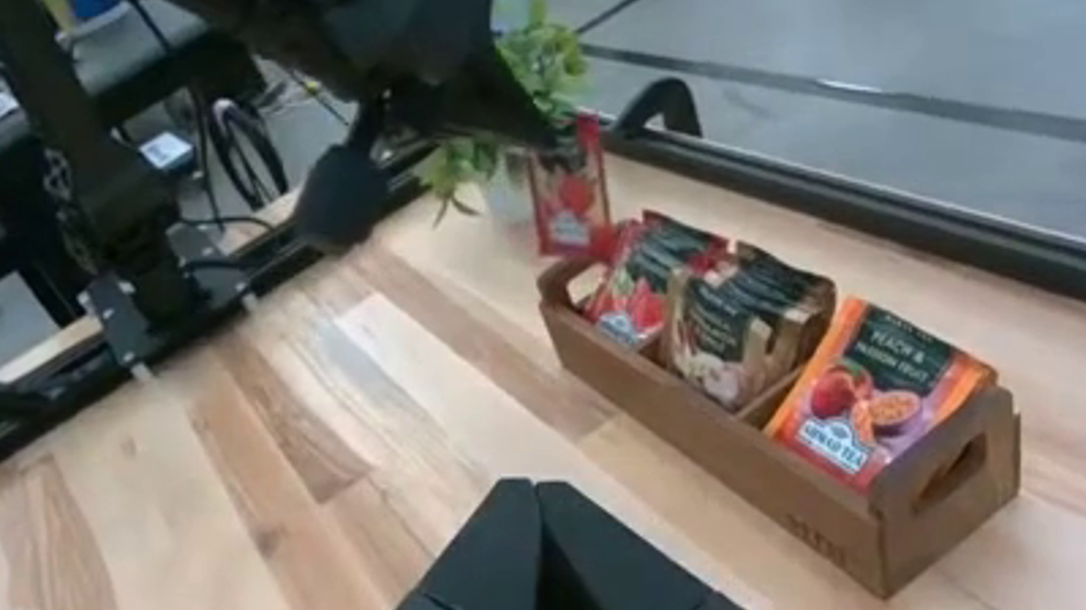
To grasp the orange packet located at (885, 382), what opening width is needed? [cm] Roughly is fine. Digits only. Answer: 6
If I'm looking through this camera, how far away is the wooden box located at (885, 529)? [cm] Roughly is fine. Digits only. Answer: 34
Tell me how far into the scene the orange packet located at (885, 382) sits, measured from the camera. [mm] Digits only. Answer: 358
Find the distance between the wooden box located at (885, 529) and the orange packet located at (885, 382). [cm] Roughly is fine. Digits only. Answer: 6
